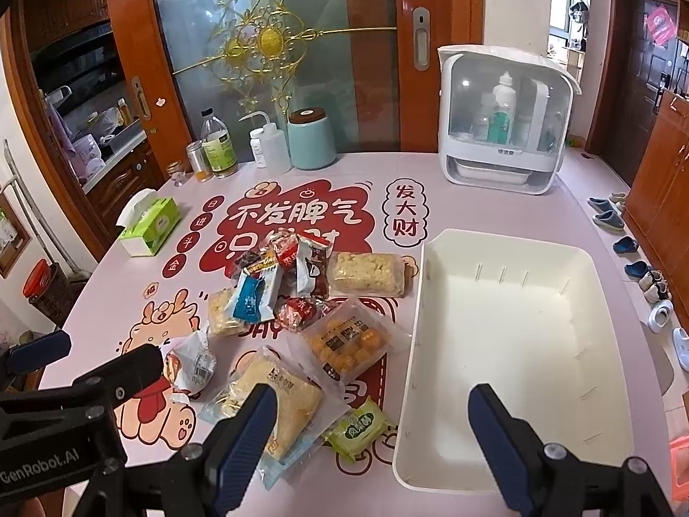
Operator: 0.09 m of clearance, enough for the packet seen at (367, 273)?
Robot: yes
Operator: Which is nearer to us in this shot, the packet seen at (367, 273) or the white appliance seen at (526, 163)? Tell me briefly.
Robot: Looks like the packet.
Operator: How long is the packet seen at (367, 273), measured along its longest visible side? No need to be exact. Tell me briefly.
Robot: Around 0.11 m, longest side.
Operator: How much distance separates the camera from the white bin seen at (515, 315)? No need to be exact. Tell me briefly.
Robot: Its depth is about 0.41 m.
